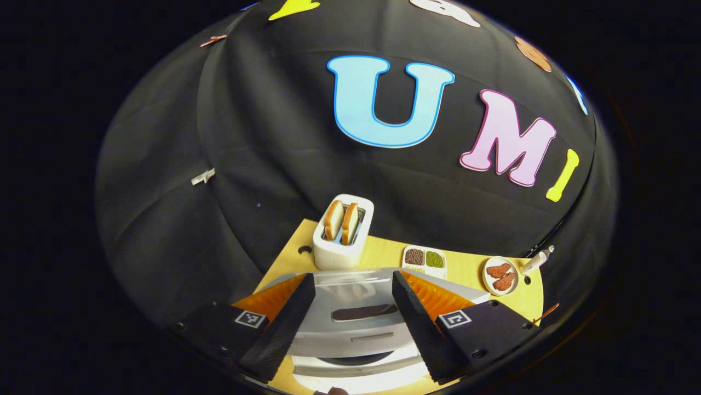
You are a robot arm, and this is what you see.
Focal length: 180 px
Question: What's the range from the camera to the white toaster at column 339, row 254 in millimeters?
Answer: 407 mm

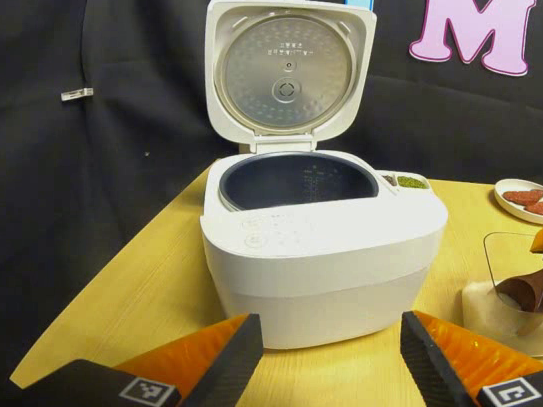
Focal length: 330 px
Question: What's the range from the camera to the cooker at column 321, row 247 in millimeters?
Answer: 244 mm

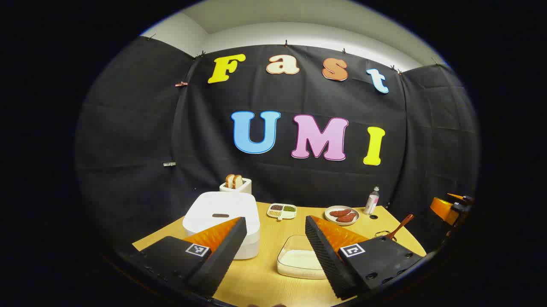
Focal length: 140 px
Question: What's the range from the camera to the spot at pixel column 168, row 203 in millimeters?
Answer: 761 mm

